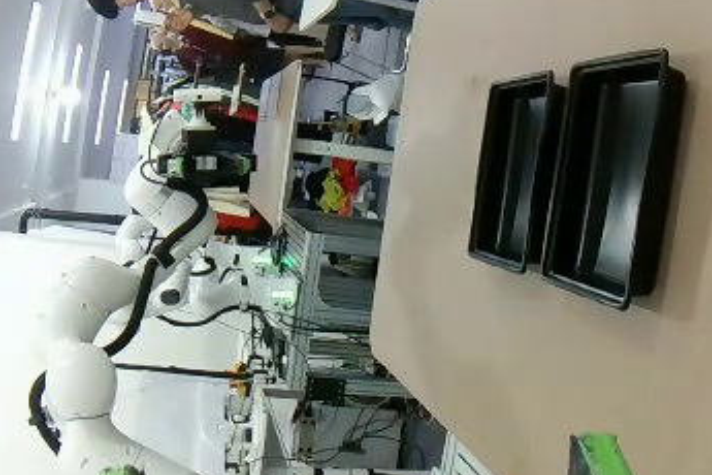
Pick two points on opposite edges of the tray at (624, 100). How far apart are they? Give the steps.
Physical span ≈ 18.8 cm
Opposite edges: (595, 298), (633, 55)
Span in the image = √((633 - 595)² + (298 - 55)²) = 246 px
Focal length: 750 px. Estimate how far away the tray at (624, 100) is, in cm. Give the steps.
Depth = focal length × physical span / span in the image = 750 × 18.8 / 246 = 57.3 cm
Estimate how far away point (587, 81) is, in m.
0.61
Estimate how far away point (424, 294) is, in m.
1.00
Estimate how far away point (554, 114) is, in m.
0.66
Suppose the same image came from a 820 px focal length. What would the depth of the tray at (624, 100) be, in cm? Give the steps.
Depth = focal length × physical span / span in the image = 820 × 18.8 / 246 = 62.7 cm
